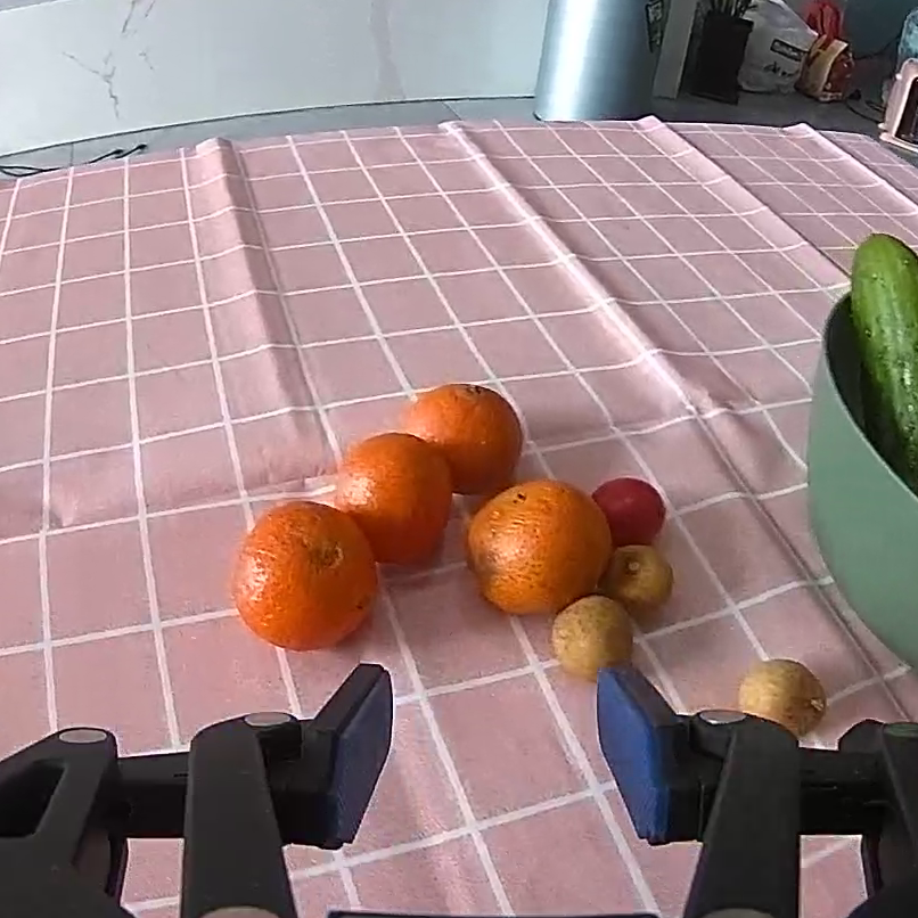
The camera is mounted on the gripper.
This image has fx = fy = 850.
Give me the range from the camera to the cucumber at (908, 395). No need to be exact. 28 centimetres
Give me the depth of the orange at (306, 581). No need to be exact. 24 centimetres
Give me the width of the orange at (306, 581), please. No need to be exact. 4 centimetres
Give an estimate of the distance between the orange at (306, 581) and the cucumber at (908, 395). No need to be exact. 22 centimetres
